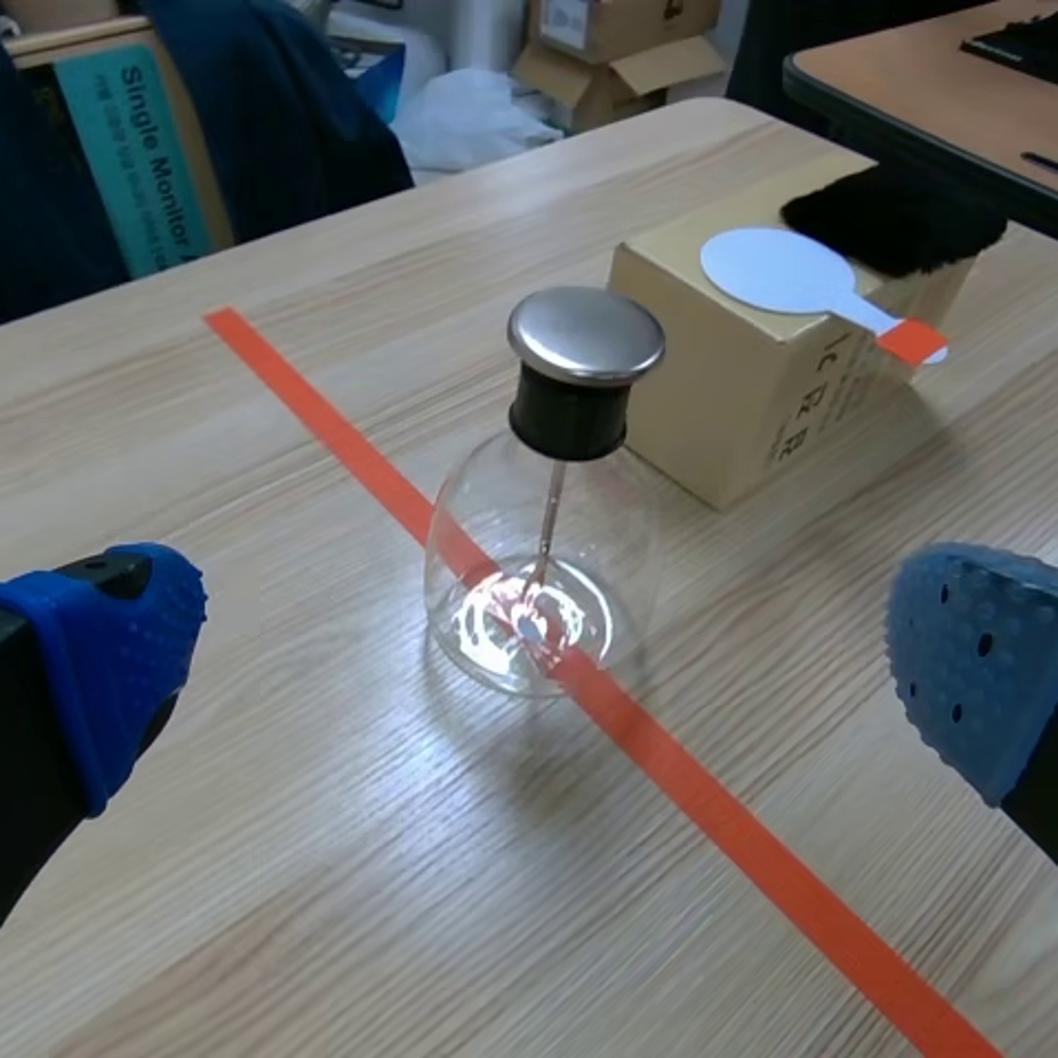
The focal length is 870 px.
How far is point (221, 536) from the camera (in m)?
0.41
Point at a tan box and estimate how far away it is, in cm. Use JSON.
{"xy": [600, 31], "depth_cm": 205.1}
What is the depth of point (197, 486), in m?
0.43
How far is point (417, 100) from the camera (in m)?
2.19
